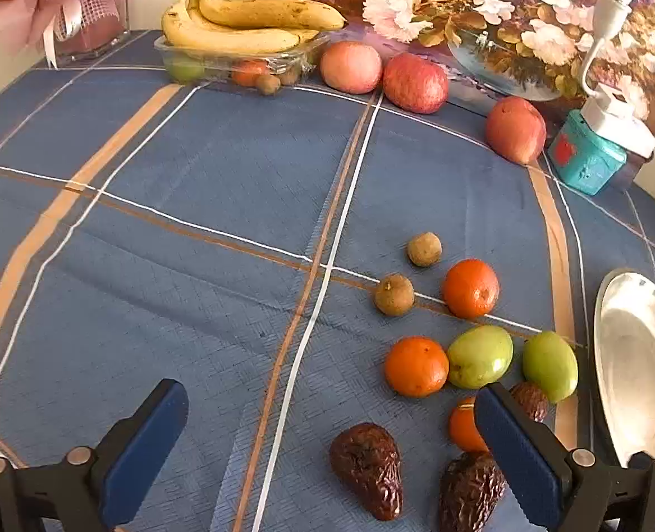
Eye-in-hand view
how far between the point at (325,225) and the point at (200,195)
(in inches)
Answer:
4 in
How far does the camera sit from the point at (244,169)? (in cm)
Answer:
27 cm
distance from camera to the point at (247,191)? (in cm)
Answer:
26 cm
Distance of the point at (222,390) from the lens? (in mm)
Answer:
175 mm
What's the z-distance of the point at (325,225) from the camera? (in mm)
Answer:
248 mm
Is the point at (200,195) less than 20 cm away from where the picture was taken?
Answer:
No
